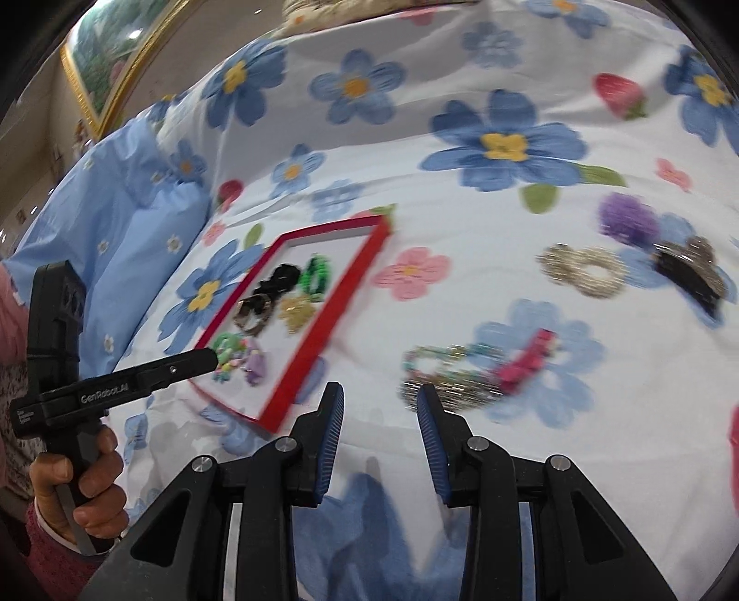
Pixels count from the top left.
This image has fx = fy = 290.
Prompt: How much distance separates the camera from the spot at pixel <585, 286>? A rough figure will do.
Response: 19 cm

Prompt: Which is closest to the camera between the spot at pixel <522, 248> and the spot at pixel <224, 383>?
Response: The spot at pixel <522, 248>

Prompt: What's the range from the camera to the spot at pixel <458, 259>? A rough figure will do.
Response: 28 cm

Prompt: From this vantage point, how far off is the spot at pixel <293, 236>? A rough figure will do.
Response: 46 cm

